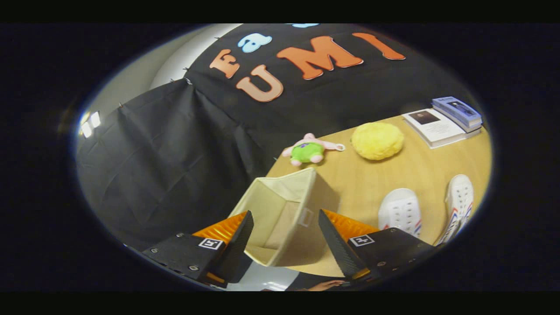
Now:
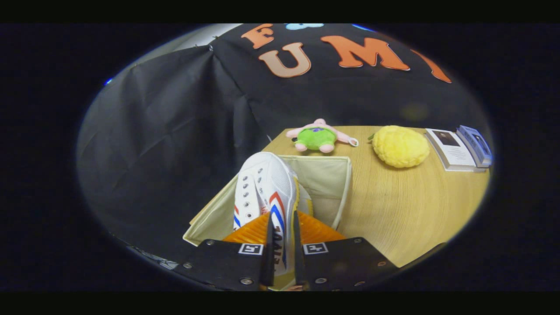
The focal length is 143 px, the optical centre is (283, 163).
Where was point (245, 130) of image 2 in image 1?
[251, 155]
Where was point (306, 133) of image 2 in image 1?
[296, 150]
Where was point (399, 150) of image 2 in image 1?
[371, 145]
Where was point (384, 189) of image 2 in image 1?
[369, 181]
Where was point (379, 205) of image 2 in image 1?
[367, 196]
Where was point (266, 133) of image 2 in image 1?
[271, 155]
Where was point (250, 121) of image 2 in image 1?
[254, 147]
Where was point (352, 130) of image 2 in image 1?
[338, 135]
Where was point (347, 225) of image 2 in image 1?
hidden
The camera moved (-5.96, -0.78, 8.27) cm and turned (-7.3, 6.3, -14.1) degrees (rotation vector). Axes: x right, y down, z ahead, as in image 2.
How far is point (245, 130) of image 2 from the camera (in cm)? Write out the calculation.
Match in image 1: (251, 155)
Lens distortion: too large to triangulate
Estimated depth: about 97.1 cm
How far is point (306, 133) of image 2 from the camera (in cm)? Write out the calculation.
Match in image 1: (296, 150)
Lens distortion: small
With the camera's turn undone = (296, 150) rotated by (7.3, -6.3, 14.1) degrees = (286, 133)
Parallax in x = 286 - 306 = -20 px
Pixels from centre = 286 - 283 = 3 px
Depth = (focal length * move right - pixels from centre * move ahead) / parallax = (143 * (-5.96) - 3 * 8.27) / (-20) = (-852.28 - 24.81) / (-20) = -877.09 / (-20) = 43.9 cm
